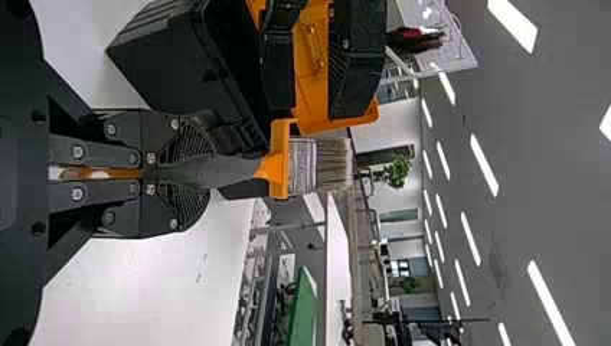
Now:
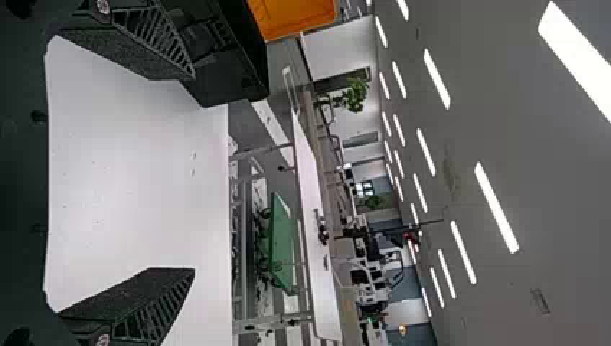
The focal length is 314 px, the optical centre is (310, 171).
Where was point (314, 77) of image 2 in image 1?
[358, 149]
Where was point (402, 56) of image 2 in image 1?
[447, 139]
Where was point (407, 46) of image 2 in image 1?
[452, 130]
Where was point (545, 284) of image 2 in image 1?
out of view
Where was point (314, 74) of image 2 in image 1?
[358, 146]
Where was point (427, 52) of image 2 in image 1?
[474, 138]
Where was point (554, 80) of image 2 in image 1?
out of view
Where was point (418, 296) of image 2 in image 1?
out of view
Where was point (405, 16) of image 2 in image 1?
[452, 102]
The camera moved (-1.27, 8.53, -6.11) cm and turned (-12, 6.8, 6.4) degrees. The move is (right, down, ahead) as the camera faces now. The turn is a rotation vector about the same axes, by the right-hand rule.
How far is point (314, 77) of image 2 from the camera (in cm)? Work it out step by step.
Match in image 1: (358, 149)
Lens distortion: small
With the camera's turn undone = (358, 149) rotated by (12, -6.8, -6.4) degrees = (315, 78)
Shift in x = 315 - 314 = 1 px, too small to triangulate
Depth by eye ~ 973.6 cm
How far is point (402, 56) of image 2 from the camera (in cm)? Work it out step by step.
Match in image 1: (447, 139)
Lens distortion: small
With the camera's turn undone = (447, 139) rotated by (12, -6.8, -6.4) degrees = (402, 60)
Shift in y = 60 - 56 = 4 px, too small to triangulate
Depth by eye ~ 727.7 cm
